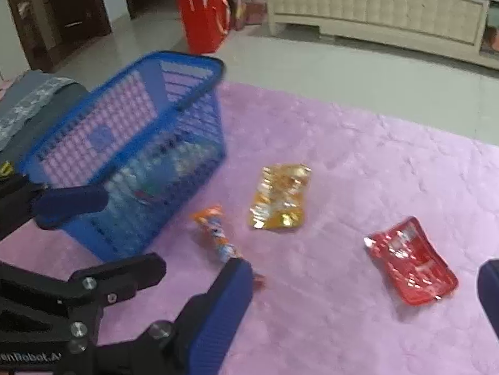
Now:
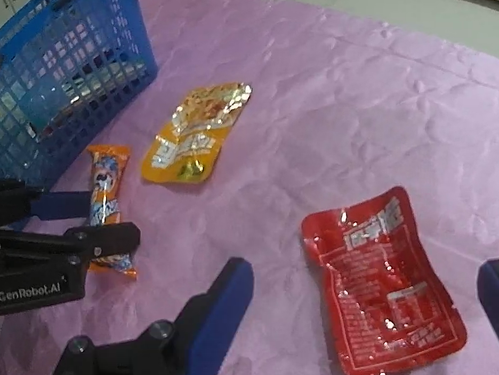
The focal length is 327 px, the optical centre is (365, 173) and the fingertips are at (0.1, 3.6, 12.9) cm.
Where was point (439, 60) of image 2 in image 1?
[420, 141]
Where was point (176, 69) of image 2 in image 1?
[243, 151]
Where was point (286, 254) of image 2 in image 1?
[359, 258]
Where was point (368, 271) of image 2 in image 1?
[404, 258]
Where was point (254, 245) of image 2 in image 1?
[340, 256]
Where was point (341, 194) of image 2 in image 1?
[381, 224]
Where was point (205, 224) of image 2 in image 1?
[305, 249]
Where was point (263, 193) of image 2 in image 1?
[337, 228]
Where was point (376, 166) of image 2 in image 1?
[396, 208]
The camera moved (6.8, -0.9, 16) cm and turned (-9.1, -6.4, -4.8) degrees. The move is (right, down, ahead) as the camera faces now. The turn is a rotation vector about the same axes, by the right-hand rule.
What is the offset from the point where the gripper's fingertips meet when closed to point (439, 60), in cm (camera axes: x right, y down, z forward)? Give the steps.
Same point in image 1: (420, 141)
Lens distortion: too large to triangulate
Depth ≈ 25.9 cm
Right of the camera ≈ 6.3 cm
Down from the camera ≈ -9.5 cm
Offset = (right, down, depth) - fingertips = (6.3, -9.5, 25.9) - (0.1, 3.6, 12.9) = (6.2, -13.1, 13.0) cm
Between the fingers? no
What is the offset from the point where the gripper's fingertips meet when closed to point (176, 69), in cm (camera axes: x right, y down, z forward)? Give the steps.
Same point in image 1: (243, 151)
Lens distortion: too large to triangulate
Depth ≈ 26.4 cm
Right of the camera ≈ -18.0 cm
Down from the camera ≈ -9.9 cm
Offset = (right, down, depth) - fingertips = (-18.0, -9.9, 26.4) - (0.1, 3.6, 12.9) = (-18.1, -13.5, 13.5) cm
Between the fingers? no
